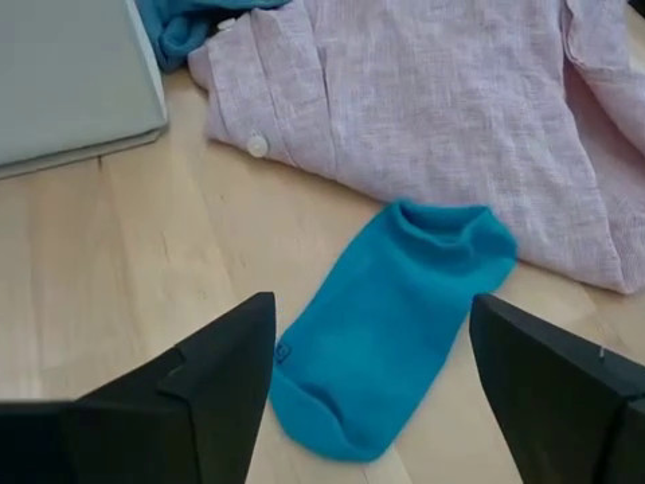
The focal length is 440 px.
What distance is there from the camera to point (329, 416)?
0.644 feet

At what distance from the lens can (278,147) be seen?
0.852 ft

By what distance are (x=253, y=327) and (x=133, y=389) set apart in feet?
0.087

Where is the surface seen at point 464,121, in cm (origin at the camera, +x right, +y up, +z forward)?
(8.3, 7.1, 25.5)

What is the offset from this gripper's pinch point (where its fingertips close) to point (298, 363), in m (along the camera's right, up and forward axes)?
(-0.024, -0.039, 0.101)

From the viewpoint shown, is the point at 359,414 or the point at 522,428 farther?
the point at 359,414

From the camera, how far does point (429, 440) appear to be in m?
0.206

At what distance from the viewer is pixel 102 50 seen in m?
0.216

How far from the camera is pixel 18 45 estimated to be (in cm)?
19.9

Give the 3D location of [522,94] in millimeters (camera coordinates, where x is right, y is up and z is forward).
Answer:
(121, 89, 262)

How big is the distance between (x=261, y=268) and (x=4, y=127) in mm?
151

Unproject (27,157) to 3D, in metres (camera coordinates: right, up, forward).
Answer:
(-0.167, 0.048, 0.249)

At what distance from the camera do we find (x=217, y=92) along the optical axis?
27.2 cm

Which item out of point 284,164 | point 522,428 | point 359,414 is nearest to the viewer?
point 522,428

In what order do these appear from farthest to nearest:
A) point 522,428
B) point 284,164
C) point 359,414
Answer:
1. point 284,164
2. point 359,414
3. point 522,428

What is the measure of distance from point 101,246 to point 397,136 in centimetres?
17.6

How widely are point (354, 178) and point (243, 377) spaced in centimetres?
18.9

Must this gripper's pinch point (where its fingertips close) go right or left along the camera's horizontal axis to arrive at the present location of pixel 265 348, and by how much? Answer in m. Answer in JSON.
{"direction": "left", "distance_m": 0.025}

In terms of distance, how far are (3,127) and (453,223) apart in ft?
0.798

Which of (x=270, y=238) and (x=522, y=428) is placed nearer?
(x=522, y=428)

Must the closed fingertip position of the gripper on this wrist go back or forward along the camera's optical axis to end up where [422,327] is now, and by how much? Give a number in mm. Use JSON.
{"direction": "forward", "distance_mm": 114}

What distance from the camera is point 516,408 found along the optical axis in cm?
8.4

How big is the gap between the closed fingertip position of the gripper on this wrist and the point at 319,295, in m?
0.122

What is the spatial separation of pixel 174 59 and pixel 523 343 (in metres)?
0.290

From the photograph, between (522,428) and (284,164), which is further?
(284,164)

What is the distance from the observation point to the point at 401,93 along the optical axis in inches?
10.30

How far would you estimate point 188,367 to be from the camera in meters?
0.067
